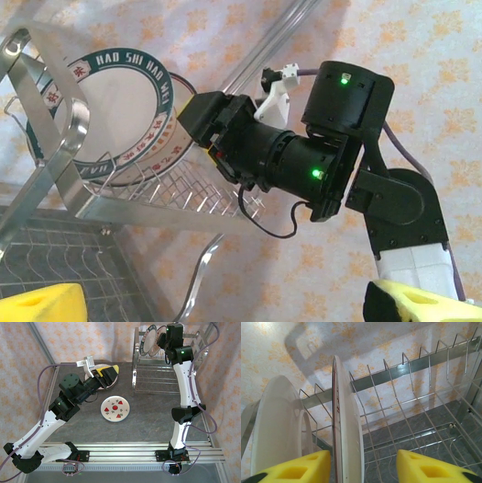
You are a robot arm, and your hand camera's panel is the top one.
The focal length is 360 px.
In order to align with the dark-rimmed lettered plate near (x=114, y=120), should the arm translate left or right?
left
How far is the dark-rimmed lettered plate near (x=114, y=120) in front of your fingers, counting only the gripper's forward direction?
~32.5 centimetres
